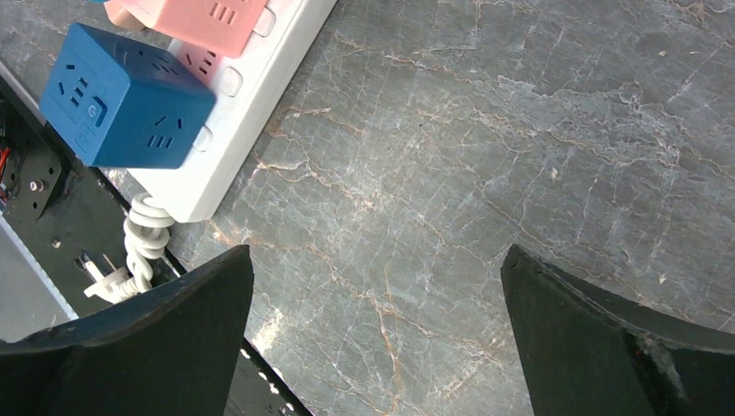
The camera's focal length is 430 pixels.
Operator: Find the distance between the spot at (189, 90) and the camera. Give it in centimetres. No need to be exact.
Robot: 26 centimetres
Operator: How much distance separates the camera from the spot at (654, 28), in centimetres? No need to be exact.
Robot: 20 centimetres
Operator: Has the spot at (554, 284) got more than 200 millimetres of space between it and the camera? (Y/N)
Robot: N
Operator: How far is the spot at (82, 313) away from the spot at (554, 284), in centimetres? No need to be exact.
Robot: 42 centimetres
